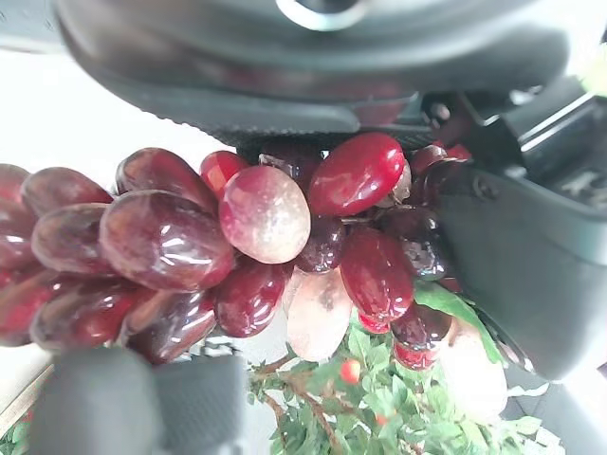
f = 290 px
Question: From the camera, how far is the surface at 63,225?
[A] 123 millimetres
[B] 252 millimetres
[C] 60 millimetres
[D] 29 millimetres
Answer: C

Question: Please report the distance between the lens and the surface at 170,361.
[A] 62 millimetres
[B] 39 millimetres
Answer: A

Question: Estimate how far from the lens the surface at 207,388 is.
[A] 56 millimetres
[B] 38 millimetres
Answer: A

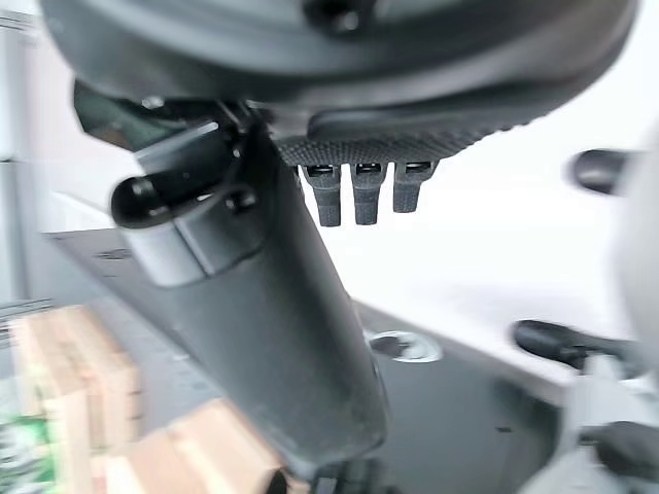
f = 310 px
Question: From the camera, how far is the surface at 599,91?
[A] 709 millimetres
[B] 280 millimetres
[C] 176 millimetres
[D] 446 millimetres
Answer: D

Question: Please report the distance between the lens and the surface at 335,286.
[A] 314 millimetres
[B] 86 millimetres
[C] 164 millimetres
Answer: B

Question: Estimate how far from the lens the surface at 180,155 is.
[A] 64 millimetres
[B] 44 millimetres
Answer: A

